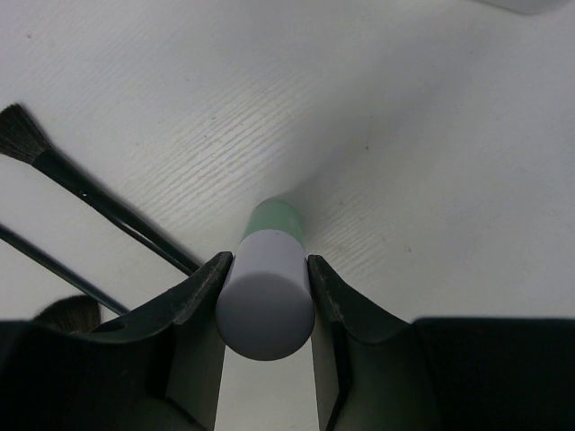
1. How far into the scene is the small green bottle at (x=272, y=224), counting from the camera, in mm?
about 153 millimeters
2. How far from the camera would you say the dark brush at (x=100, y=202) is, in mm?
about 206 millimeters
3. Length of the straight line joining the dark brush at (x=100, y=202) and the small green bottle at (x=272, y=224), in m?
about 0.117 meters
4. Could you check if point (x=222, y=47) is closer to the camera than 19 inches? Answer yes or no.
yes
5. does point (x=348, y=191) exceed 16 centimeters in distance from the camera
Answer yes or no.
yes
